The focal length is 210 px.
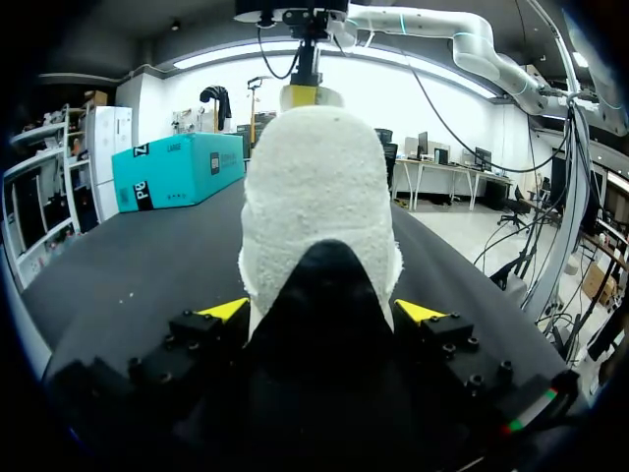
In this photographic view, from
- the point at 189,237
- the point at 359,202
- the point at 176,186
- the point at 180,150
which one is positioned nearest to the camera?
the point at 359,202

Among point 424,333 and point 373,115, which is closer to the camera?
point 424,333

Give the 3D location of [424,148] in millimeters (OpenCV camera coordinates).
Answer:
(1678, -1319, 2820)

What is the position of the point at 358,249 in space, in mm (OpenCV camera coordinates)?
(12, 5, 63)

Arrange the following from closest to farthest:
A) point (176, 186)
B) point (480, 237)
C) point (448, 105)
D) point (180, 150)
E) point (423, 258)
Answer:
point (423, 258) → point (180, 150) → point (176, 186) → point (480, 237) → point (448, 105)

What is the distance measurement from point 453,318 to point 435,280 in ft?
0.341

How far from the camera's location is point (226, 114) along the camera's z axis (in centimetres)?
224.7

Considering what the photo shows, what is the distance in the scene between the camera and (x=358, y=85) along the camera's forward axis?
2.643 meters

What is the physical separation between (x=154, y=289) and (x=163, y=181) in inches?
12.82

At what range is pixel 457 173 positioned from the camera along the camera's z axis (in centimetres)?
318.1

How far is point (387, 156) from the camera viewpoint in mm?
2294

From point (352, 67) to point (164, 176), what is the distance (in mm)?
3416

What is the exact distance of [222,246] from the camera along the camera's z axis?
220mm

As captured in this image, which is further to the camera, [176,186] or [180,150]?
[176,186]

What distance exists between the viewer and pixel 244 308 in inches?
3.64

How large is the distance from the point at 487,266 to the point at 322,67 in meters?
3.445

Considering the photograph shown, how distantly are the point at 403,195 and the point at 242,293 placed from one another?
3755 mm

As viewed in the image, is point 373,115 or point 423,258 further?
point 373,115

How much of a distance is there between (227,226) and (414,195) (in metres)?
3.519

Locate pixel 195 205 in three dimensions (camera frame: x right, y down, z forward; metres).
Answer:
(-0.264, -0.057, 0.384)

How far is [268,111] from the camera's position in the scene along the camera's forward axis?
8.562 feet

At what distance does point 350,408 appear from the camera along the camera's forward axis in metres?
0.069

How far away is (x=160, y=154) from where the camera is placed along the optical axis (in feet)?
1.062
